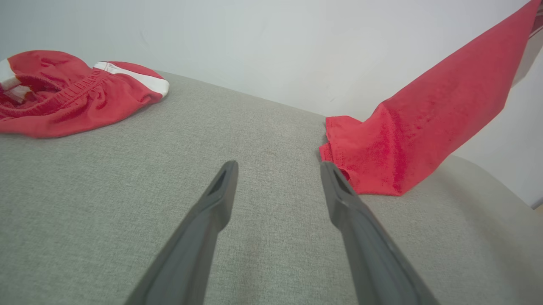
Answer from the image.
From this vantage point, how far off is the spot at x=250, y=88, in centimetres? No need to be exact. 65
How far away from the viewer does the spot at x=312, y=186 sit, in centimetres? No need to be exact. 26
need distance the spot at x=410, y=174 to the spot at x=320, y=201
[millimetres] 148
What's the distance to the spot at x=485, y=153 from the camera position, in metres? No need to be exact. 0.79
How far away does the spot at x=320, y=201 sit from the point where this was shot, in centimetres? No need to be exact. 24
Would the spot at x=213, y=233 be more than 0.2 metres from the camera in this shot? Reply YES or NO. NO
